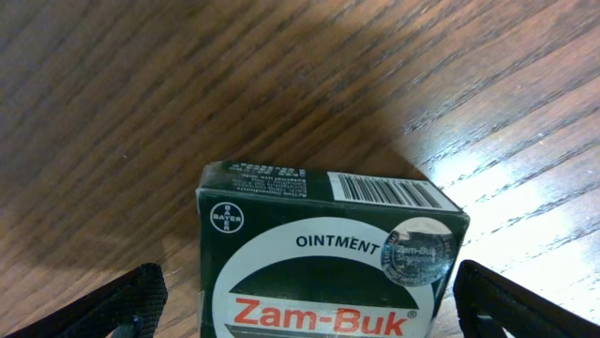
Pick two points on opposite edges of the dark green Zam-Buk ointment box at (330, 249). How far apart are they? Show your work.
Physical size ≈ 6.1 cm
Endpoints: (201, 249), (457, 249)
Size in pixels = 457 - 201 = 256 px
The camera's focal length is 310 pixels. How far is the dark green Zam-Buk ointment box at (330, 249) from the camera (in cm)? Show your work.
Distance = focal length · physical size / size in pixels = 310 · 6.1 / 256 = 7.4 cm
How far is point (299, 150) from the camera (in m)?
0.091
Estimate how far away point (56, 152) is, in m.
0.092
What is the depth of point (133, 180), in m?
0.095
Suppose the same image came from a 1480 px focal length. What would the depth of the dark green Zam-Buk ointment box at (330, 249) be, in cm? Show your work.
Distance = focal length · physical size / size in pixels = 1480 · 6.1 / 256 = 35.3 cm
